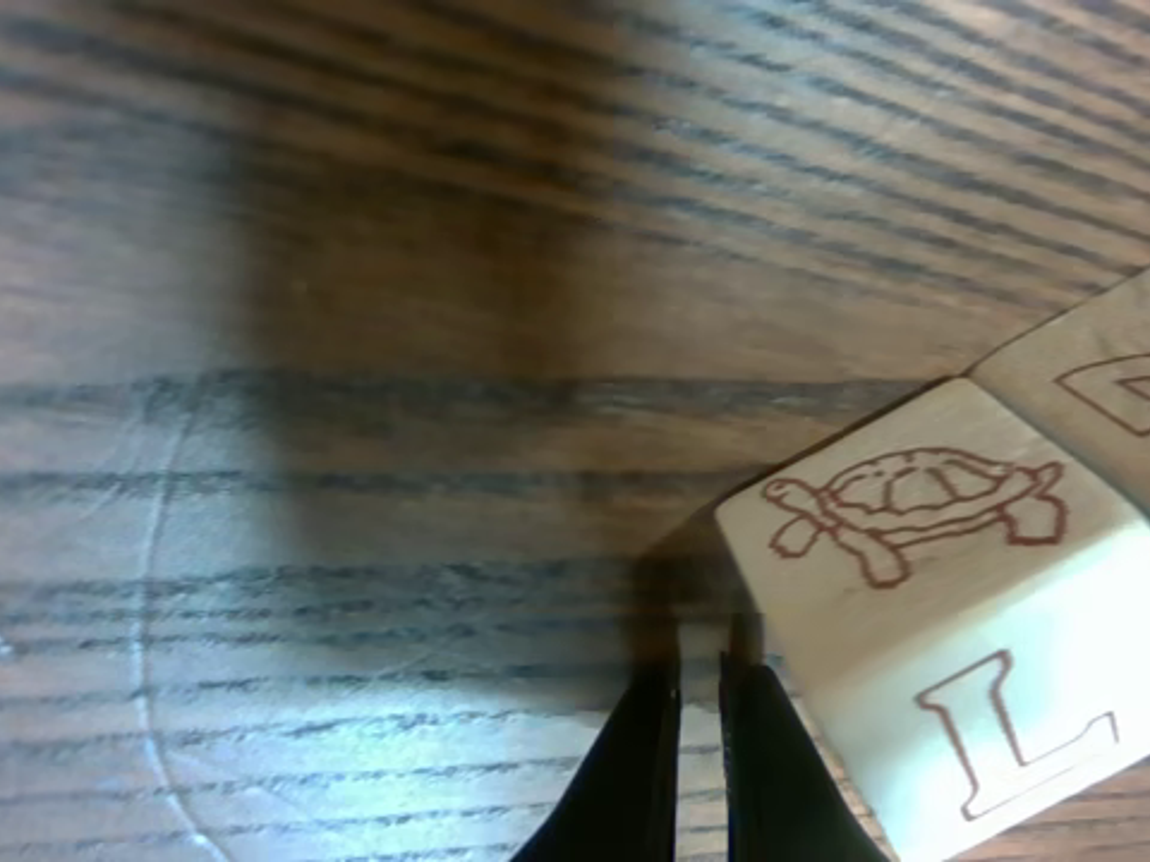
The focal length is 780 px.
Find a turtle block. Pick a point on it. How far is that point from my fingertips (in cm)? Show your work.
Where the fingertips would meet: pixel (685, 708), depth ≈ 9.5 cm
Turtle block: pixel (954, 609), depth ≈ 6.6 cm
Ahead = object depth - fingertip depth = 6.6 - 9.5 = -2.9 cm
Right of the fingertips ≈ 2.3 cm
Down from the fingertips ≈ -1.9 cm
Distance = sqrt(ahead^2 + right^2 + down^2) = sqrt((-2.9)^2 + 2.3^2 + (-1.9)^2) = 4.2 cm
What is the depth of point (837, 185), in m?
0.072
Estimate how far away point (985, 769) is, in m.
0.071
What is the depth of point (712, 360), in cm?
7.7
